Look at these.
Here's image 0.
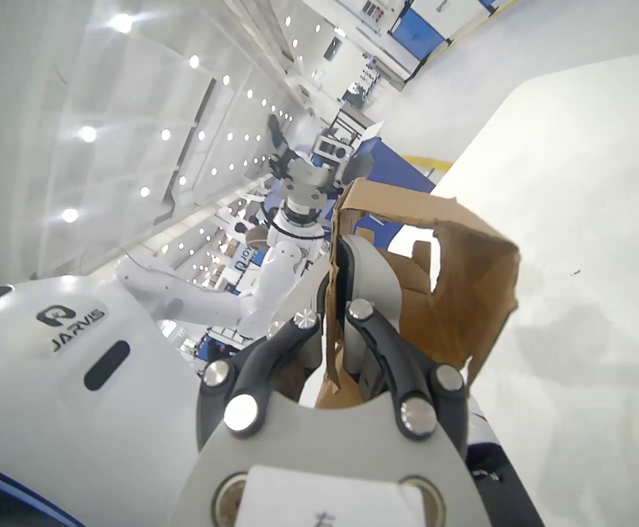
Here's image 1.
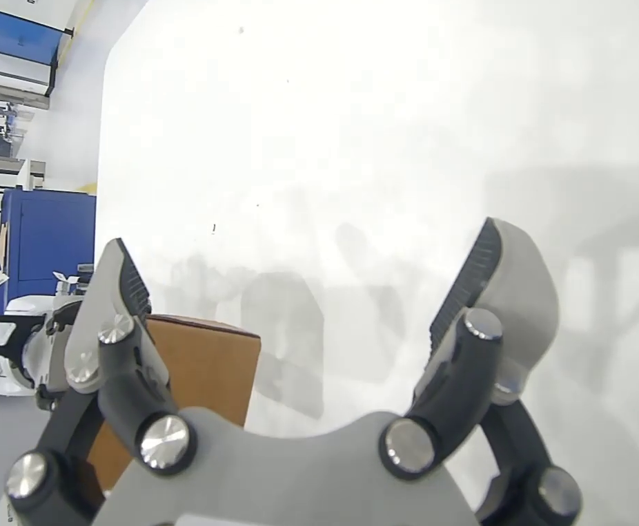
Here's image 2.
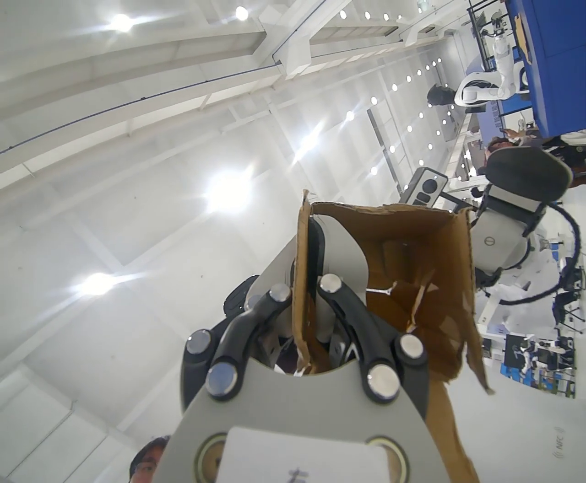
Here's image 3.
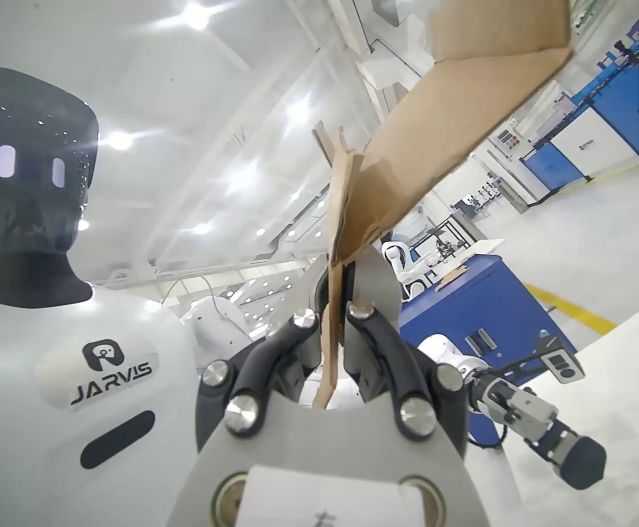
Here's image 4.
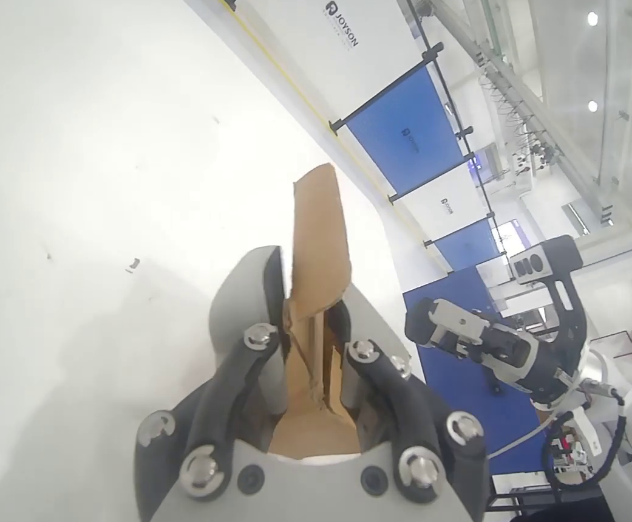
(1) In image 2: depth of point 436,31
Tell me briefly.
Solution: Along the camera's viewing axis, point 436,31 is 231.9 inches out.
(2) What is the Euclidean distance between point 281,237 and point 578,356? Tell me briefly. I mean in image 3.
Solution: The 3D distance between point 281,237 and point 578,356 comes to 246.9 inches.
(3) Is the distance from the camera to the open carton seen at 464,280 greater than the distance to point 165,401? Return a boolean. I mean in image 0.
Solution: False
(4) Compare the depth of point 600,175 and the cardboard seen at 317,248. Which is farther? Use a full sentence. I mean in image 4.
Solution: Between point 600,175 and the cardboard seen at 317,248, the greater distance from the camera belongs to point 600,175.
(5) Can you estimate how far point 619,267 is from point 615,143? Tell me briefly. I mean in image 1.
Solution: From point 615,143 to point 619,267 it is 2.1 inches.
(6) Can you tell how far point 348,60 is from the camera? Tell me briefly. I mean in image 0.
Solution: Point 348,60 sits 205.6 inches from the camera.
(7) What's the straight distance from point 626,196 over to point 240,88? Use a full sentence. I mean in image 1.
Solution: The direct distance between point 626,196 and point 240,88 works out to 11.8 inches.
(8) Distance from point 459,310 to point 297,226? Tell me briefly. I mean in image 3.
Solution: The 3D distance between point 297,226 and point 459,310 comes to 217.9 inches.
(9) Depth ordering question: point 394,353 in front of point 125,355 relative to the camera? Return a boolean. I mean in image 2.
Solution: True
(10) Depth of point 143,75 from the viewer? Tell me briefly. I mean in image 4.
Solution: The camera's distance to point 143,75 comes out to 10.1 inches.
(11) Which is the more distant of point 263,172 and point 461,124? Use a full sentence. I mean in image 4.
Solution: Of point 263,172 and point 461,124, the camera is farther from point 461,124.
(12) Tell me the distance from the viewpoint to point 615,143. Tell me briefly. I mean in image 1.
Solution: Point 615,143 sits 5.5 inches from the camera.
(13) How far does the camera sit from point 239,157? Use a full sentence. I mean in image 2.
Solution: The estimated depth of point 239,157 from the camera is 161.7 inches.
